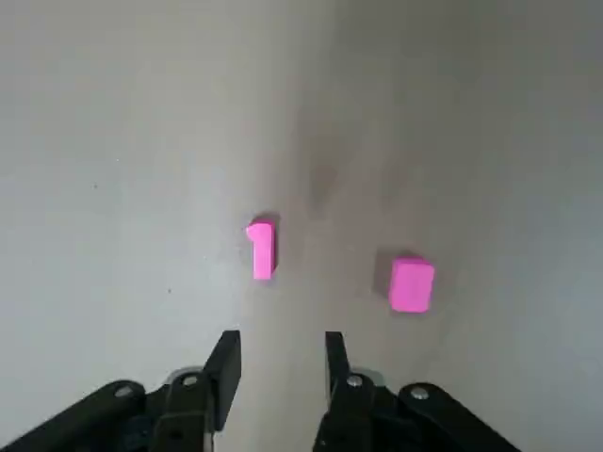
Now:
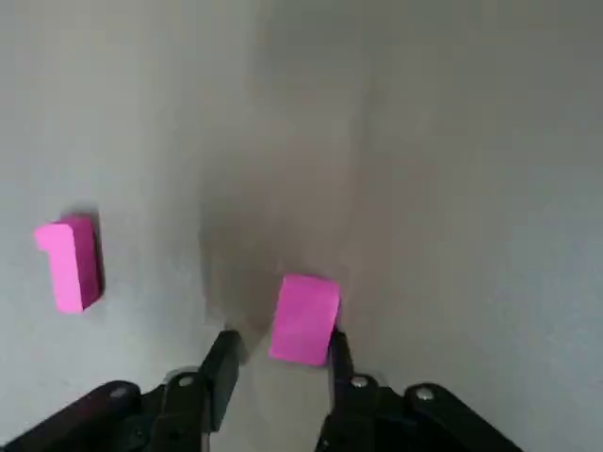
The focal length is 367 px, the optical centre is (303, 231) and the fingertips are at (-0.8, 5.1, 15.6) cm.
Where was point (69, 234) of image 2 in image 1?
[269, 229]
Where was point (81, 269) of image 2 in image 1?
[271, 252]
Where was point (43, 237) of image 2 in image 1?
[252, 232]
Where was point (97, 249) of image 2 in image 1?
[276, 239]
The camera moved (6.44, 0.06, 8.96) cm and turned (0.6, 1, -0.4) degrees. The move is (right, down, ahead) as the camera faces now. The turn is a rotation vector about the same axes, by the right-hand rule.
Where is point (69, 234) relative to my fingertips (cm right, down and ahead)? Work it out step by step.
Same point in image 1: (269, 229)
Lens distortion: small
Corrected for the turn = (269, 229) rotated by (-0.6, -1, 0.4) degrees = (263, 233)
Disparity in x = 263 - 69 = 194 px
Pixels from centre = 263 - 303 = -40 px
Depth = (focal length * move right - pixels from centre * move ahead) / disparity = (367 * 6.44 - (-40) * 8.96) / 194 = (2363.48 - (-358.4)) / 194 = 2721.88 / 194 = 14.0 cm
Right of the camera = (x - centre x) * depth / focal length = (69 - 303) * 14.0 / 367 = -8.9 cm
Down from the camera = (y - centre y) * depth / focal length = (234 - 231) * 14.0 / 367 = 0.1 cm
From the fingertips = (right, down, depth) - fingertips = (-8.9, 0.1, 14.0) - (-0.8, 5.1, 15.6) = (-8.1, -5.0, -1.6) cm
Would the fingertips close on that exact spot? no
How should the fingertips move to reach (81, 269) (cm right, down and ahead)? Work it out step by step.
Same point in image 1: (271, 252)
Lens distortion: small
Corrected for the turn = (271, 252) rotated by (-0.6, -1, 0.4) degrees = (264, 256)
Disparity in x = 264 - 81 = 183 px
Pixels from centre = 264 - 303 = -39 px
Depth = (focal length * move right - pixels from centre * move ahead) / disparity = (367 * 6.44 - (-39) * 8.96) / 183 = (2363.48 - (-349.44)) / 183 = 2712.92 / 183 = 14.8 cm
Right of the camera = (x - centre x) * depth / focal length = (81 - 303) * 14.8 / 367 = -9.0 cm
Down from the camera = (y - centre y) * depth / focal length = (269 - 231) * 14.8 / 367 = 1.5 cm
From the fingertips = (right, down, depth) - fingertips = (-9.0, 1.5, 14.8) - (-0.8, 5.1, 15.6) = (-8.2, -3.6, -0.8) cm
Would the fingertips close on that exact spot? no
